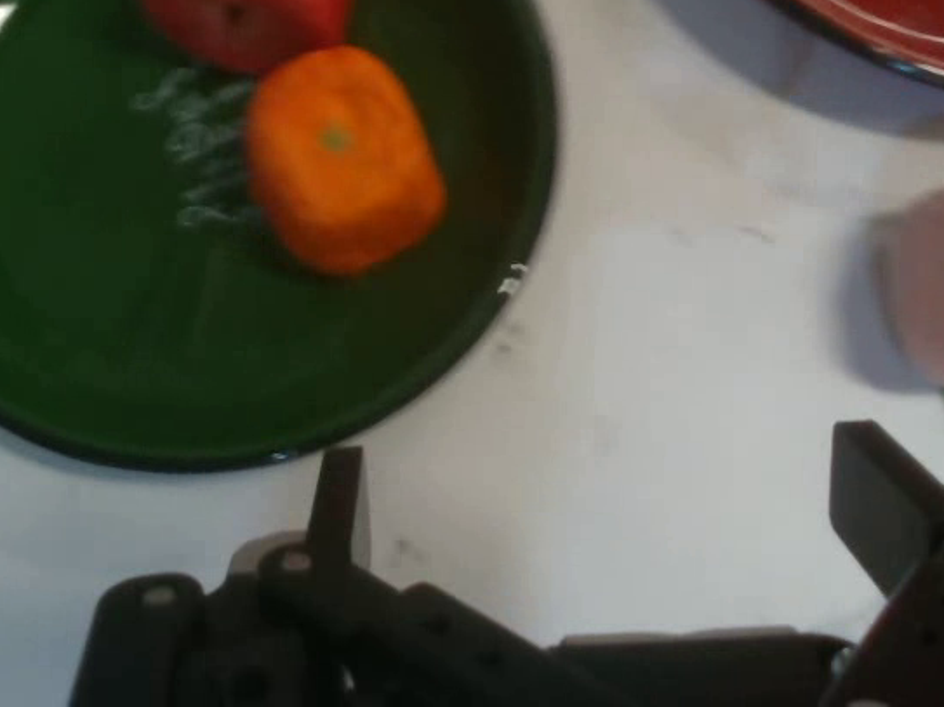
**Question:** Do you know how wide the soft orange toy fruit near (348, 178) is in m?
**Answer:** About 0.053 metres.

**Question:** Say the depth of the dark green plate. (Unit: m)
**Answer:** About 0.346 metres.

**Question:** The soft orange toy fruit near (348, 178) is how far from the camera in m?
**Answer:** About 0.303 metres.

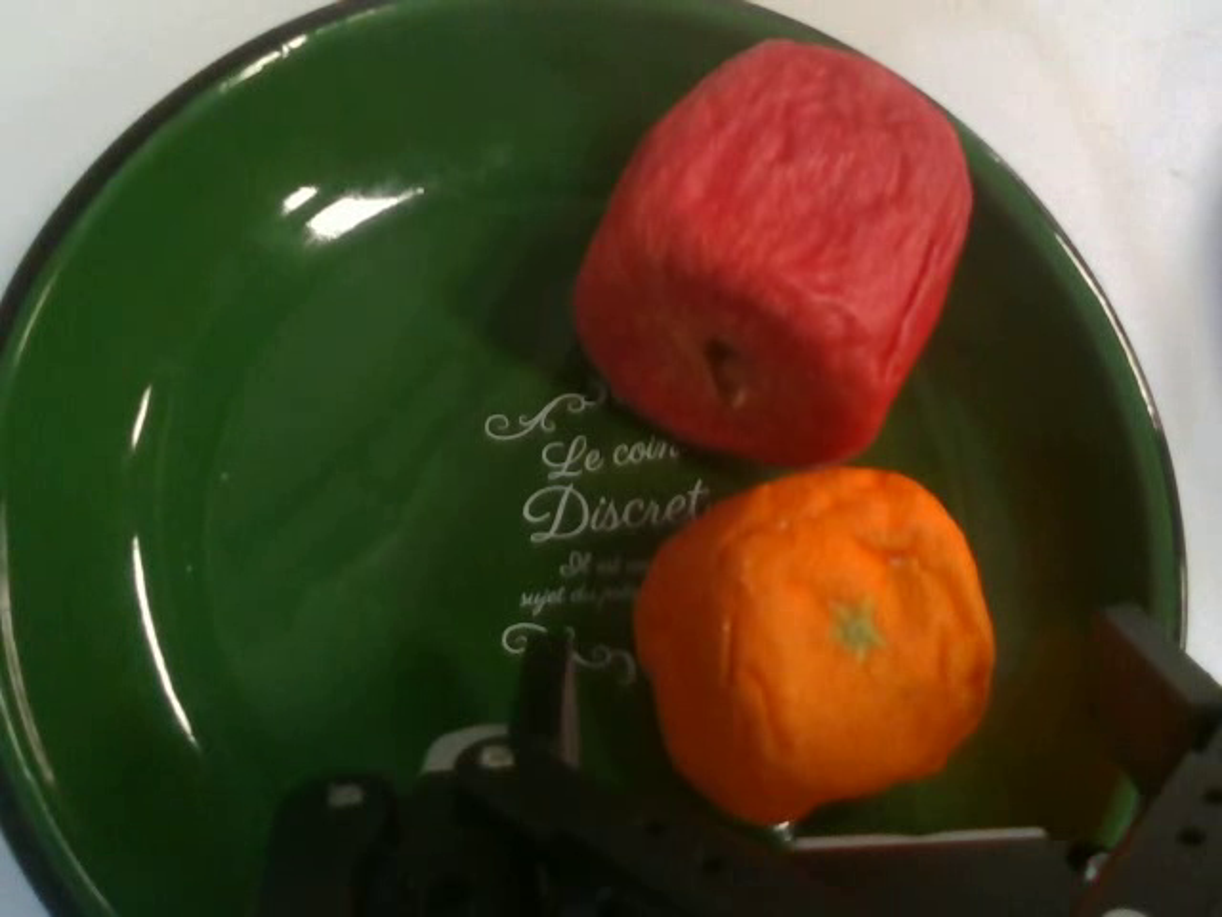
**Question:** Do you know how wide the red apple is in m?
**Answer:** About 0.062 metres.

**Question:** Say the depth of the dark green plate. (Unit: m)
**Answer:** About 0.236 metres.

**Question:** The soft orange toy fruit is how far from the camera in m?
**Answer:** About 0.190 metres.

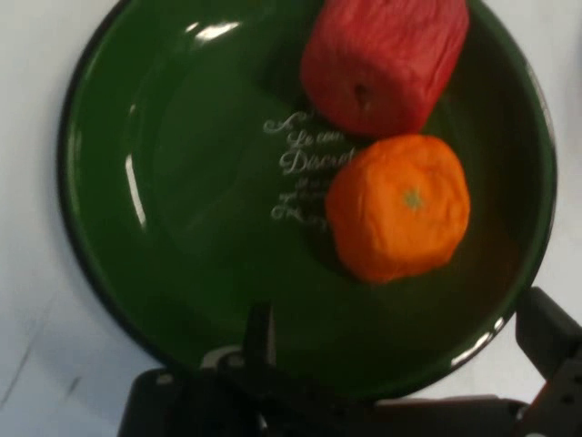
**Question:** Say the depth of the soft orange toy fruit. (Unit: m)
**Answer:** About 0.225 metres.

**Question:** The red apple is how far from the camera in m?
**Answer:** About 0.225 metres.

